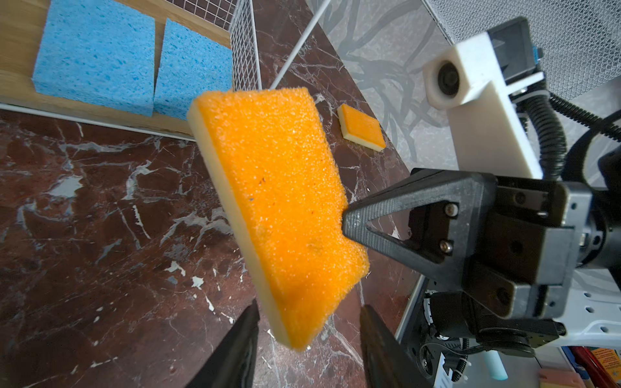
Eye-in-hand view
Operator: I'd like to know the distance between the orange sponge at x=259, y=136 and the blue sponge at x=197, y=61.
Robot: ~22.2 centimeters
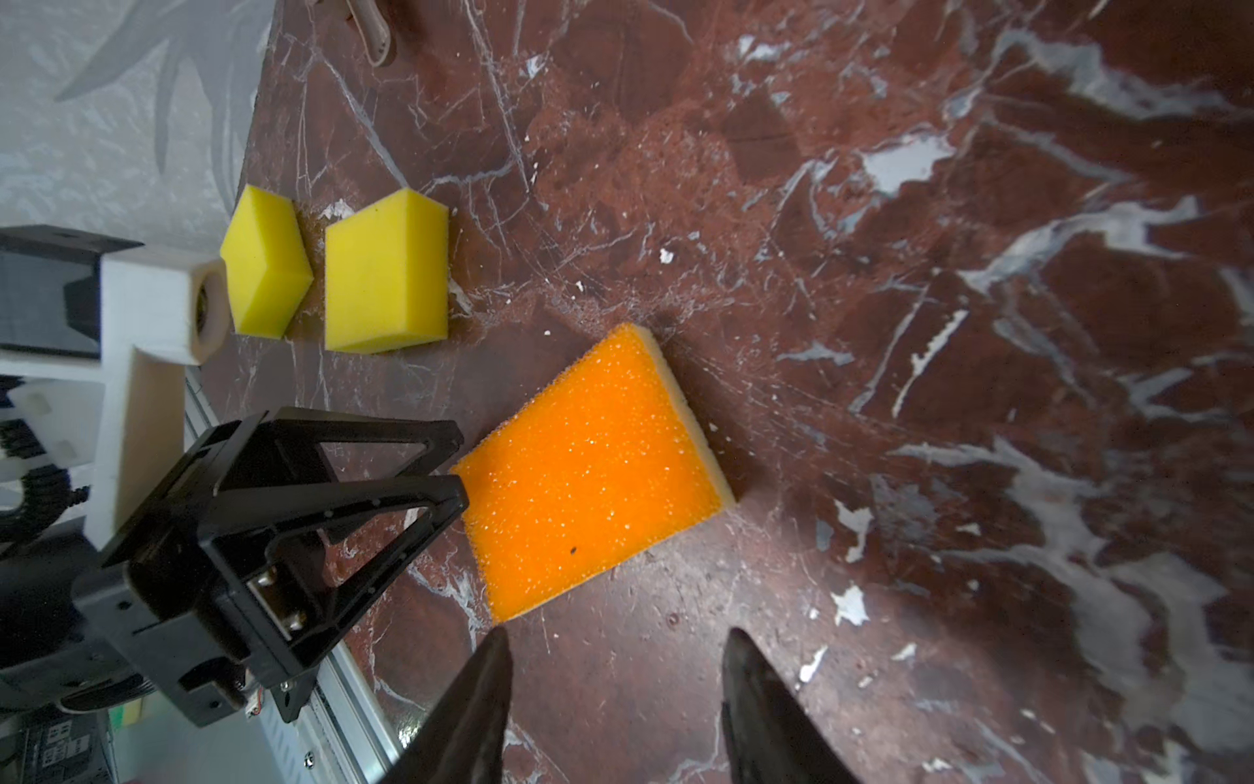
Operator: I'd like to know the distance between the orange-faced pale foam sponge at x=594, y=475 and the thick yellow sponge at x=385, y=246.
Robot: ~17.0 centimeters
